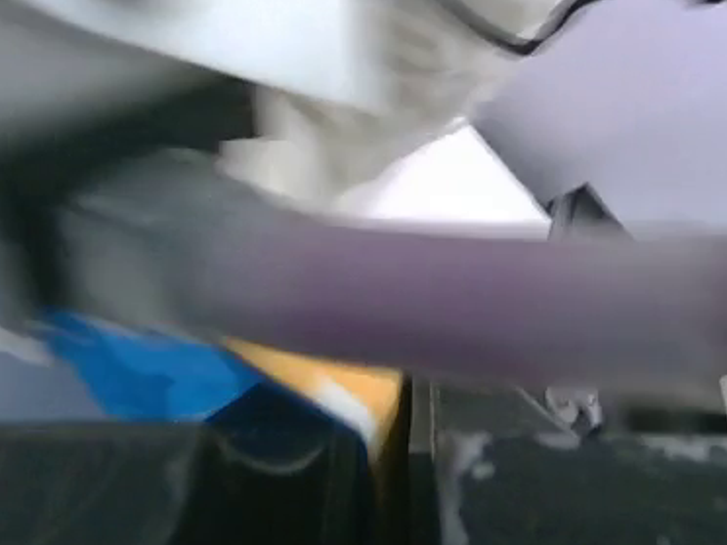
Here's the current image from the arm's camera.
[request] What is the distance between the camera and pixel 468,491 (centimetres)? Leave out the unit.
[reply] 3.4
[request] the depth at pixel 673,118 (centimetres)? Leave out the unit.
[reply] 56.1
[request] Quick check: how far is pixel 585,18 from pixel 673,118 (centimetres)? Leave out the unit.
[reply] 10.3
[request] What's the distance between pixel 358,467 and pixel 530,483 (centimetres)? Leave out the unit.
[reply] 3.7
[request] Is pixel 358,467 further away from the camera than pixel 530,483?
[reply] Yes
[request] For this image, determine the depth of pixel 661,4. I need it in centimetres. Leave out the unit.
[reply] 51.5
[request] Please tell me the depth of pixel 665,411 as seen from the camera. I need it in centimetres. Leave out the unit.
[reply] 34.7
[request] Find the distance between pixel 585,18 and the camera. I need it in centimetres. Leave out the unit.
[reply] 54.3
